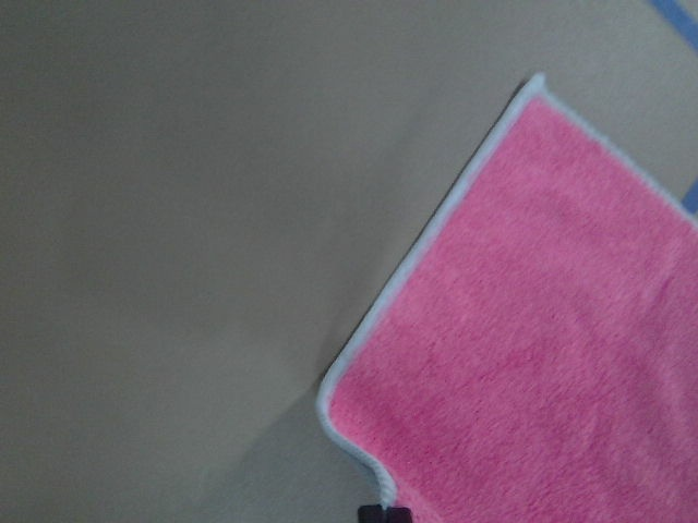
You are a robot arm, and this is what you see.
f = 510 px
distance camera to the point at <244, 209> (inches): 8.1
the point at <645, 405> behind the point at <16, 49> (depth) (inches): 2.2
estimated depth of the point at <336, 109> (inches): 8.2
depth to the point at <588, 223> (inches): 9.1
